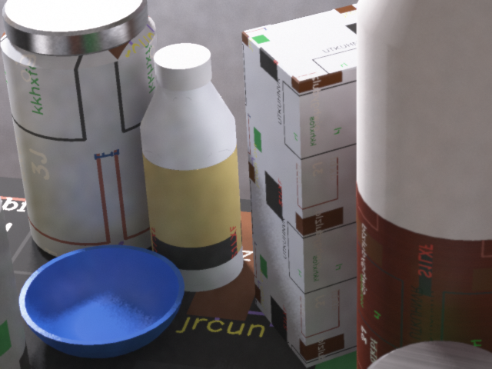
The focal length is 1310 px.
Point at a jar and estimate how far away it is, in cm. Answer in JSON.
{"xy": [81, 118], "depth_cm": 71.4}
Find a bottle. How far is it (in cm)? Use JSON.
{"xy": [192, 171], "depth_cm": 70.3}
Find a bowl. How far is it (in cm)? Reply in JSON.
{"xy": [102, 300], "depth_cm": 73.7}
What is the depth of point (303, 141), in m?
0.61
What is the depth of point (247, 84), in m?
0.66
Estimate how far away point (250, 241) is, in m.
0.79
